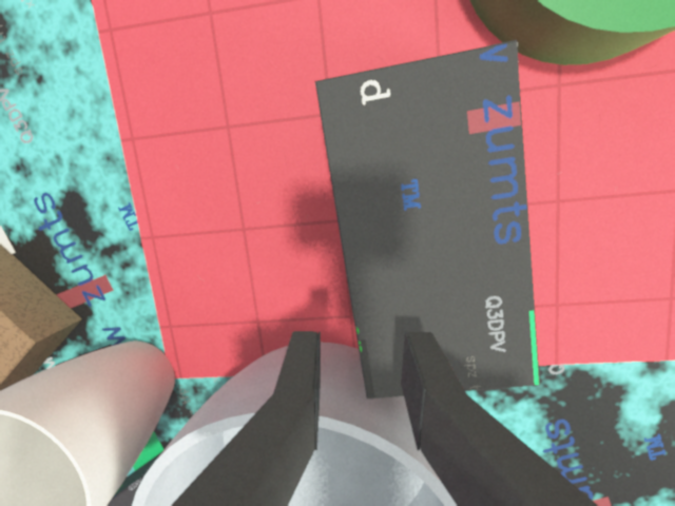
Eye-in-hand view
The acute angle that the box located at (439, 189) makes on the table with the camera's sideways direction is 81°.
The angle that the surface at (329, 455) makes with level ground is 0°.
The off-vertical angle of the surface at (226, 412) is 0°.
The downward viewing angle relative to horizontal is 76°.
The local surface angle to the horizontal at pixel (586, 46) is 90°.
